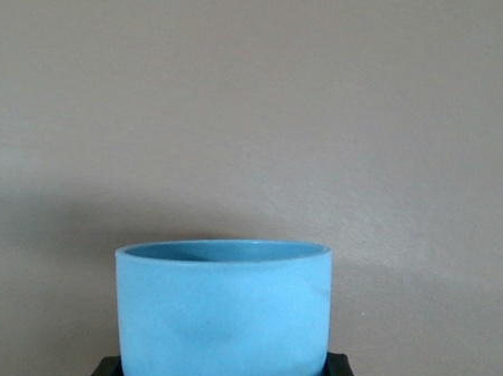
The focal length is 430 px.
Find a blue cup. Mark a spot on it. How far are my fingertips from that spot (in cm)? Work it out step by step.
Where the fingertips would meet: pixel (225, 371), depth ≈ 16.4 cm
Blue cup: pixel (224, 318), depth ≈ 11.7 cm
Ahead = object depth - fingertip depth = 11.7 - 16.4 = -4.7 cm
Right of the fingertips ≈ 0.3 cm
Down from the fingertips ≈ -3.1 cm
Total distance = sqrt(ahead^2 + right^2 + down^2) = sqrt((-4.7)^2 + 0.3^2 + (-3.1)^2) = 5.6 cm
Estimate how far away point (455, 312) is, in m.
0.264
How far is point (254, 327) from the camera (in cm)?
11.8
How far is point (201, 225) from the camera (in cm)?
26.3
